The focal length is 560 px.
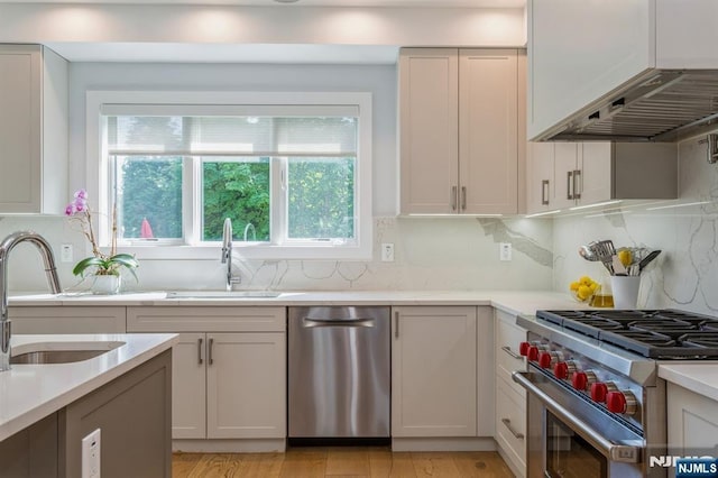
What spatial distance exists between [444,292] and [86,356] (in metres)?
2.28

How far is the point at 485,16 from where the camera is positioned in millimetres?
3293

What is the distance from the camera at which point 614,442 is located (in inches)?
56.2

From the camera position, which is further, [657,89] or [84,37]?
[84,37]

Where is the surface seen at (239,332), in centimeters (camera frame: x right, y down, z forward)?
(-66, 51, 306)

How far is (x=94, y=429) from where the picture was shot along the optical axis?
1.33 meters

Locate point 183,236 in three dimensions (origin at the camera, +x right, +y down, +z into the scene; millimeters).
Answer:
(-1164, -19, 3699)

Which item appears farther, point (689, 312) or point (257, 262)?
point (257, 262)

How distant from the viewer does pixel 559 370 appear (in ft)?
5.66

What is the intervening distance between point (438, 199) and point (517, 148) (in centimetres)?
56

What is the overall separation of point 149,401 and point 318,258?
6.62 ft

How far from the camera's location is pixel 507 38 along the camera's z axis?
330cm

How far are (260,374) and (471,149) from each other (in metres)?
1.77

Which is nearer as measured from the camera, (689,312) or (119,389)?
(119,389)

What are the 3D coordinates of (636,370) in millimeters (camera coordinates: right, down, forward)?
(680, 323, 1365)

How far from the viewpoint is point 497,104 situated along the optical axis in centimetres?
332

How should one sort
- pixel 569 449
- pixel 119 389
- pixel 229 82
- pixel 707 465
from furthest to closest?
pixel 229 82 > pixel 569 449 > pixel 119 389 > pixel 707 465

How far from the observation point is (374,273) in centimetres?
364

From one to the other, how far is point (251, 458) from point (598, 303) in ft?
6.50

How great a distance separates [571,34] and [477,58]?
1.57 metres

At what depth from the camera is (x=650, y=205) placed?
98.3 inches

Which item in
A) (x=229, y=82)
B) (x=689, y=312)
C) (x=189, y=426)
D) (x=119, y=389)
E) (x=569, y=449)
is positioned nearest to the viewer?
(x=119, y=389)

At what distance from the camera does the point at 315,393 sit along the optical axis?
3070 mm
